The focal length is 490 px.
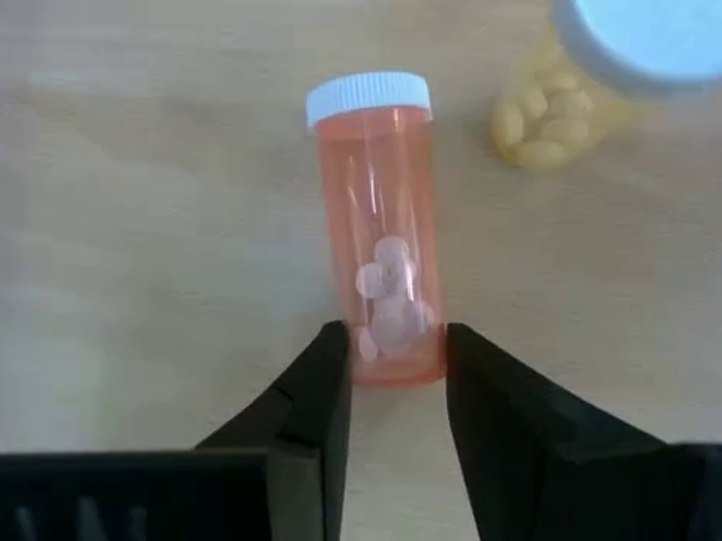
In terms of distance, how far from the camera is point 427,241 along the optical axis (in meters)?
0.107

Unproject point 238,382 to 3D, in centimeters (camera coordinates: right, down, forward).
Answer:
(-3.1, 2.8, 12.3)

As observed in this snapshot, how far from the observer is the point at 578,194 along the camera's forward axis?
11.9 cm

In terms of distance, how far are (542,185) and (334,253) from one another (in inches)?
2.13

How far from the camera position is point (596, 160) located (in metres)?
0.119

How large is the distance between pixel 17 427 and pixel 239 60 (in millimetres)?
111

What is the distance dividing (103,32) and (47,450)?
11.0cm

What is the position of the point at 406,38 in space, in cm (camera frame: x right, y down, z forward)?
(1.2, -5.8, 12.2)

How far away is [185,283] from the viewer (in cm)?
12.5

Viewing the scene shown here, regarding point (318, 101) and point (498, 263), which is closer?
point (318, 101)

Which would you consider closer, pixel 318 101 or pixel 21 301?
pixel 318 101

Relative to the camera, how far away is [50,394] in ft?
0.414

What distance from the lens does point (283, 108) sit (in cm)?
12.4

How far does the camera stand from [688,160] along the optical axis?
0.385 feet

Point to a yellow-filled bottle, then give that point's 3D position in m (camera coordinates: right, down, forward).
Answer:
(591, 83), at (0.031, -0.025, 0.066)

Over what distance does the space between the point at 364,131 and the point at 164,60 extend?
0.063 metres

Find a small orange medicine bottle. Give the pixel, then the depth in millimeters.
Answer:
(384,239), 102 millimeters

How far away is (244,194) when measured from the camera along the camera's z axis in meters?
0.124

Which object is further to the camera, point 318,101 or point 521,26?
point 521,26
